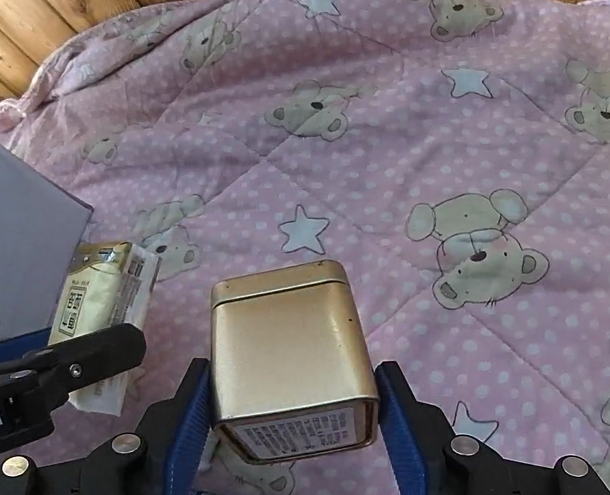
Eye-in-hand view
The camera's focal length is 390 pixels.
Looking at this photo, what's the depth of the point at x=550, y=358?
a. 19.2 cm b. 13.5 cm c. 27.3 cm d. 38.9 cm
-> b. 13.5 cm
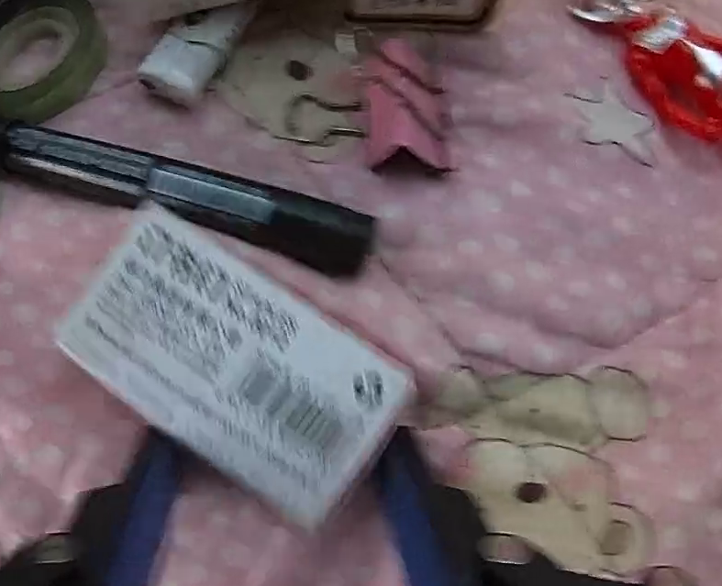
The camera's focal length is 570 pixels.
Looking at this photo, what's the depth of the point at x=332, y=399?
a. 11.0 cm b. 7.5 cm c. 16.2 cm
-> a. 11.0 cm
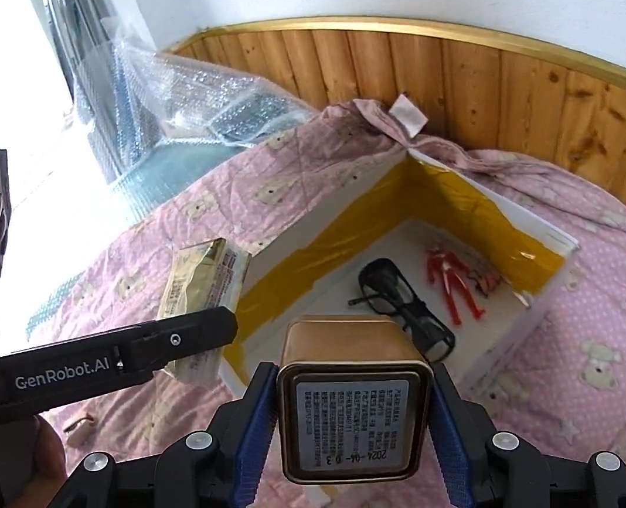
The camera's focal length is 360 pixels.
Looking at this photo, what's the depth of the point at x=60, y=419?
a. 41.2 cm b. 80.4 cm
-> a. 41.2 cm
